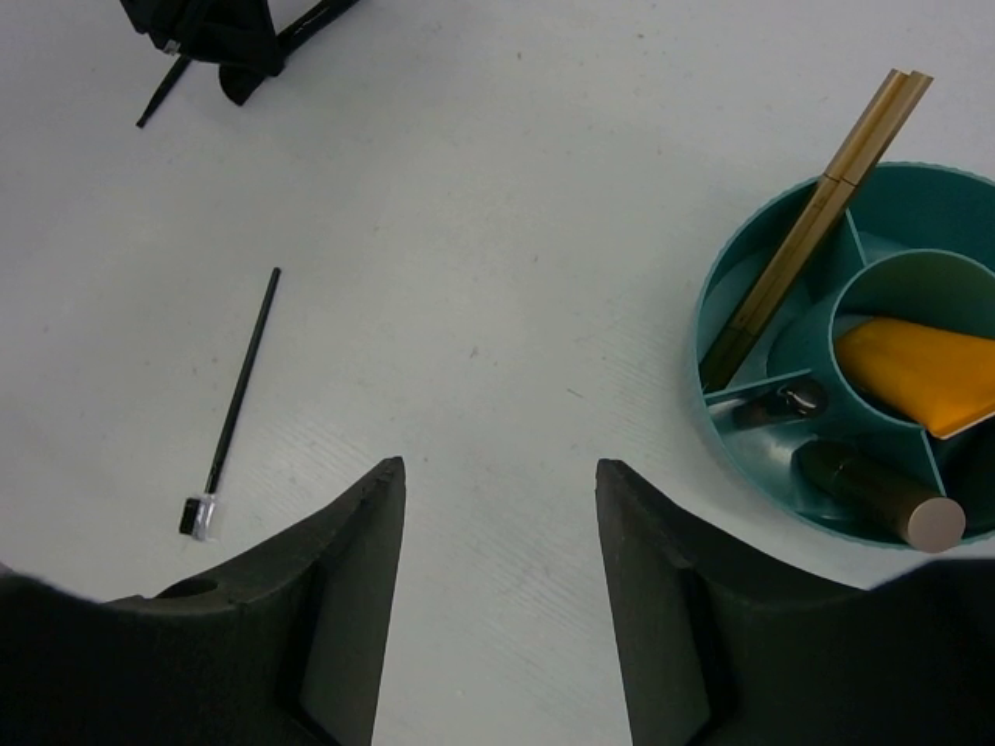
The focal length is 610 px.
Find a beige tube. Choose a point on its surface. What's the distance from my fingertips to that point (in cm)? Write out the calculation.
Where the fingertips would meet: at (497, 473), depth ≈ 14.9 cm
Beige tube: at (879, 495), depth ≈ 22.8 cm
Ahead = object depth - fingertip depth = 22.8 - 14.9 = 7.9 cm
Right of the fingertips ≈ 14.3 cm
Down from the fingertips ≈ 2.1 cm
Total distance = √(ahead² + right² + down²) = √(7.9² + 14.3² + 2.1²) = 16.5 cm
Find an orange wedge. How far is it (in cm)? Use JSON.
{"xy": [918, 375], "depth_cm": 21.2}
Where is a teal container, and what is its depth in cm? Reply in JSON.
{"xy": [785, 347], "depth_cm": 26.5}
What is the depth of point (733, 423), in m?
0.306
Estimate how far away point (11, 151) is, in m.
0.437
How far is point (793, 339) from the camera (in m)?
0.253
